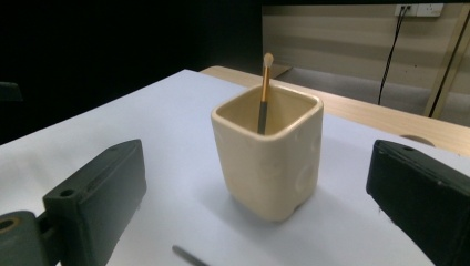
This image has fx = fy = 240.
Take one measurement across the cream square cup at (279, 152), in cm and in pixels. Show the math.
Real span ≈ 9.7 cm
Opposite edges: (218, 149), (319, 155)
Span in the image = √((319 - 218)² + (155 - 149)²) = 101 px
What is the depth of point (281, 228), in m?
0.238
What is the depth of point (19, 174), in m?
0.374
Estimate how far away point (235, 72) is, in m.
0.655
